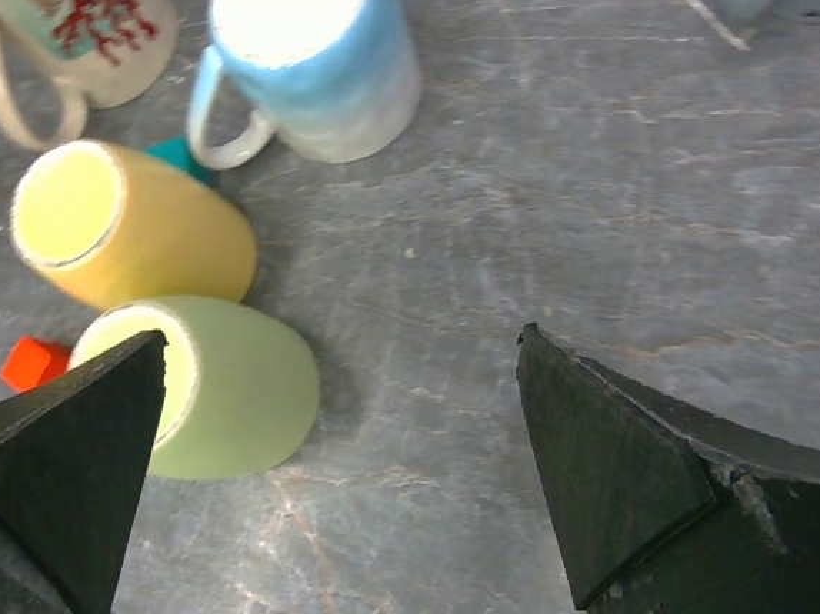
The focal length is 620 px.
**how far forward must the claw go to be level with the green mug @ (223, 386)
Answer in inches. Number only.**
1.2

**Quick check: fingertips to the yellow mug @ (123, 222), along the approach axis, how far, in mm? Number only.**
90

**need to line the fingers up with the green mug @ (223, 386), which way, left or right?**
left

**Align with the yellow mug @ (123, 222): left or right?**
left

